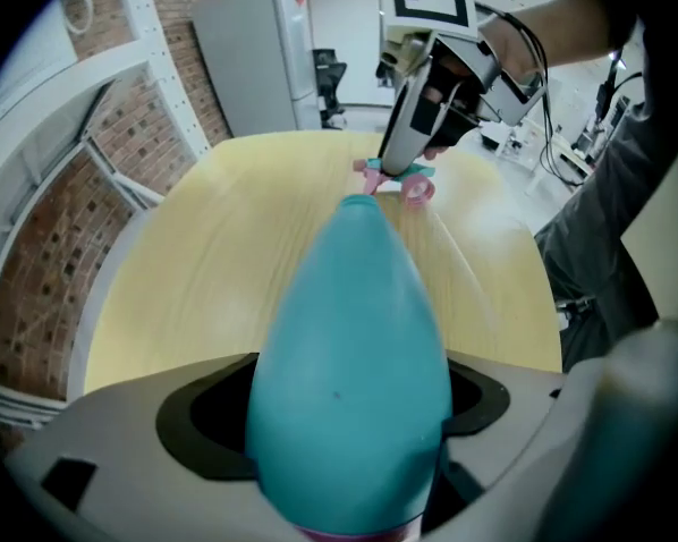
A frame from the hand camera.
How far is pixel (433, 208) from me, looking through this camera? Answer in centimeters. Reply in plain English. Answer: Looking through the camera, pixel (433, 208) is about 19.5 cm away.
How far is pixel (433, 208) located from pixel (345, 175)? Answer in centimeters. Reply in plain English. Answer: The straight-line distance between pixel (433, 208) and pixel (345, 175) is 12.7 cm.
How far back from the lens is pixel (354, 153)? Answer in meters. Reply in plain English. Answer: From where the picture was taken, pixel (354, 153) is about 0.250 m away.
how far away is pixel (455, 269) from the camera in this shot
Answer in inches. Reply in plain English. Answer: The depth of pixel (455, 269) is 6.3 in.
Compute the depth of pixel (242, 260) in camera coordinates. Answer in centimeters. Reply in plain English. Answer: Pixel (242, 260) sits 16.7 cm from the camera.
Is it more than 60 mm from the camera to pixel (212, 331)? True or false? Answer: True
